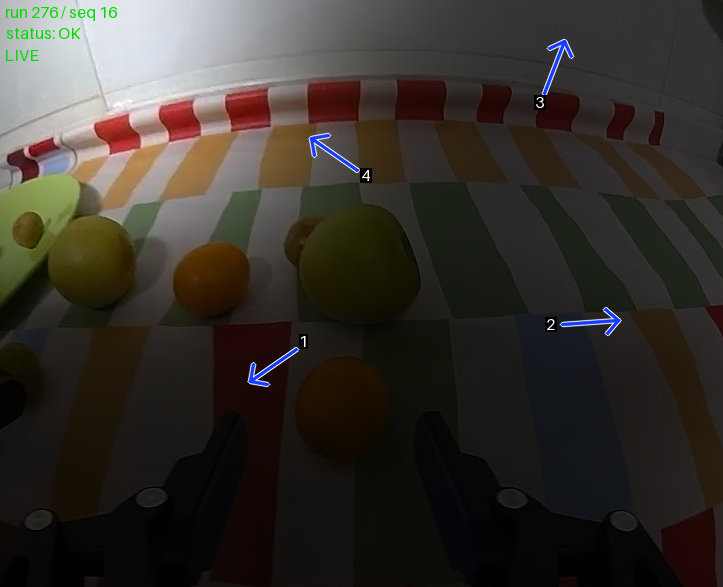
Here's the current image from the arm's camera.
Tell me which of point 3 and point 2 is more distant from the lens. My answer is point 3.
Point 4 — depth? The depth is 31.1 cm.
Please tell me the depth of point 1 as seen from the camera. That's 15.6 cm.
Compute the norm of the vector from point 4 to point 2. Best guess: 25.8 cm.
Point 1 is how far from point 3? About 38.9 cm apart.
